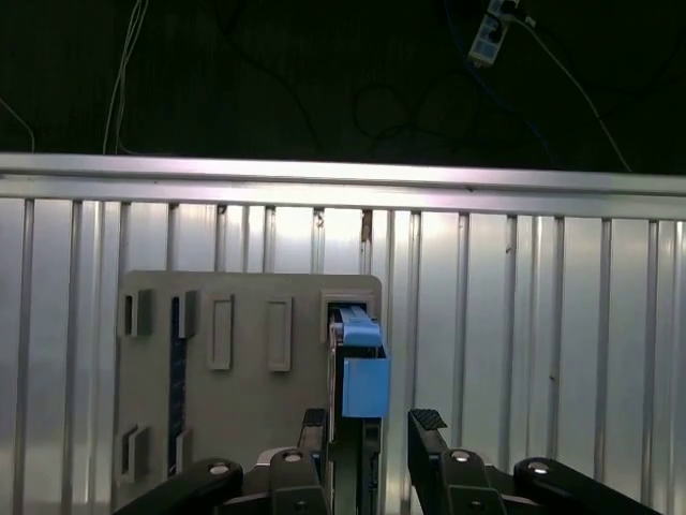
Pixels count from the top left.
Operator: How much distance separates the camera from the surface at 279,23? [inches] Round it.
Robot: Around 47 inches.
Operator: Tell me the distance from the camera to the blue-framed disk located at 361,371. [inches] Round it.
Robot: Around 7 inches.
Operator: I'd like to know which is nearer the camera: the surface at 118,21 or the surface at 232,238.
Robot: The surface at 232,238.
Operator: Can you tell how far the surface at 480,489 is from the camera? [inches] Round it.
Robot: Around 4 inches.
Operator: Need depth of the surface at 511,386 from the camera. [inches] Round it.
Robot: Around 14 inches.
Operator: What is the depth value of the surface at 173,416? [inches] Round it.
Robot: Around 12 inches.
